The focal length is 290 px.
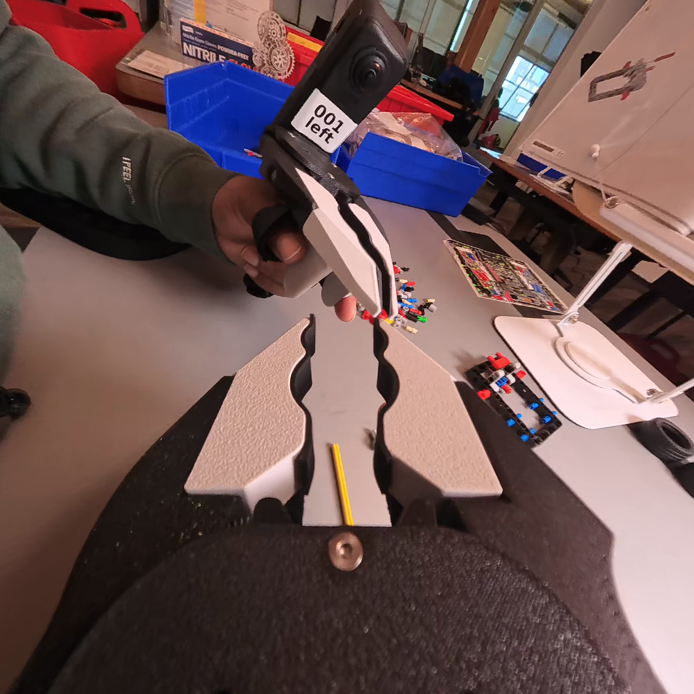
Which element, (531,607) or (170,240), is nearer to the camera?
(531,607)

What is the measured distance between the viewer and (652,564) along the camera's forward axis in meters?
0.220

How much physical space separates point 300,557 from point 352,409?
185 millimetres

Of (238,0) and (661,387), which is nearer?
(661,387)

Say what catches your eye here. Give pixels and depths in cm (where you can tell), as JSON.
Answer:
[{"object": "thin yellow axle", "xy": [341, 484], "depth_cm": 18.7}, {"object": "sticker sheet", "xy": [503, 270], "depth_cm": 52.9}, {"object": "red bush", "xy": [377, 317]}]

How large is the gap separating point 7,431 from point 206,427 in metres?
0.168

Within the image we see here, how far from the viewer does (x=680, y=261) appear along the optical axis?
266 mm

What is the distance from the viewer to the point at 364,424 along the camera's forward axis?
22.7 centimetres

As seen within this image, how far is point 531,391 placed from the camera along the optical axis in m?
0.301

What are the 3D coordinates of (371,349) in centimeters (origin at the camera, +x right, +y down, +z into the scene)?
(2.4, 0.2, 28.6)

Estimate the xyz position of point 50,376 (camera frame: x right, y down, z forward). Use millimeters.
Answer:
(-185, 18, 182)

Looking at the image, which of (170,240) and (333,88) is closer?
(333,88)

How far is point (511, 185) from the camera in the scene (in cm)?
196.0

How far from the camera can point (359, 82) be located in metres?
0.186

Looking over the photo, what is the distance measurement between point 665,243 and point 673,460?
220 millimetres

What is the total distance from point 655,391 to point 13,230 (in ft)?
2.224

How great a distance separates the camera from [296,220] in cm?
16.3

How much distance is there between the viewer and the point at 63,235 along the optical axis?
0.262m
